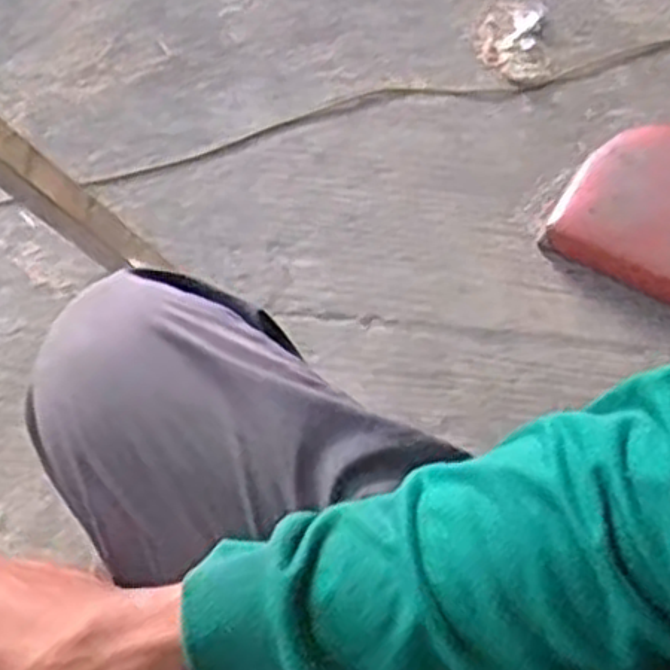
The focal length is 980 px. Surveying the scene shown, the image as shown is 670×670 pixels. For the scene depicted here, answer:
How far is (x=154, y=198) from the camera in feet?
3.97

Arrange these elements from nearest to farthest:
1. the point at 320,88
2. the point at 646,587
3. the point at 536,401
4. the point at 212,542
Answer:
the point at 646,587, the point at 212,542, the point at 536,401, the point at 320,88

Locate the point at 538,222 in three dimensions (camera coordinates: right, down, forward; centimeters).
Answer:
(25.2, -13.9, 120.3)

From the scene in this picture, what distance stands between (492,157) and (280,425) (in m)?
0.86

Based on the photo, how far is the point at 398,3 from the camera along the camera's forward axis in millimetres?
1349

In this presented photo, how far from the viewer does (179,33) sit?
4.361ft

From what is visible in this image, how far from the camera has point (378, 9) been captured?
1.34m

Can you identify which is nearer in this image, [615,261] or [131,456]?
[131,456]

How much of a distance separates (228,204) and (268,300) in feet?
0.48

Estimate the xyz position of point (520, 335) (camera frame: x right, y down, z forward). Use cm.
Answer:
(21.4, 0.1, 112.4)

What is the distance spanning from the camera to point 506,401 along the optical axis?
43.14 inches

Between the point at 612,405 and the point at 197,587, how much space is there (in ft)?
0.60

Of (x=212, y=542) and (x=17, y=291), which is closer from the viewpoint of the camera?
(x=212, y=542)

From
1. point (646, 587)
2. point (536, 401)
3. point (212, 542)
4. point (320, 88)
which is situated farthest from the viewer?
point (320, 88)

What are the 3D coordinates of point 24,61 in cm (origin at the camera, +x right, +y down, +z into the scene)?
(-41.4, -36.6, 133.2)

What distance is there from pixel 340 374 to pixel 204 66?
48.1 cm

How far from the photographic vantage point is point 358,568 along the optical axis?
0.38 m

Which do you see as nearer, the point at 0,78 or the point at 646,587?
the point at 646,587

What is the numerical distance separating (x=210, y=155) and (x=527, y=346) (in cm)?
46.5

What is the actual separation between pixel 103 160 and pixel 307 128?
0.847 ft

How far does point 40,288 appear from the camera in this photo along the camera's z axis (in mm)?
1165

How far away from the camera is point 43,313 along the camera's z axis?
45.53 inches

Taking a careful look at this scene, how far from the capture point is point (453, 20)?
1.33 meters
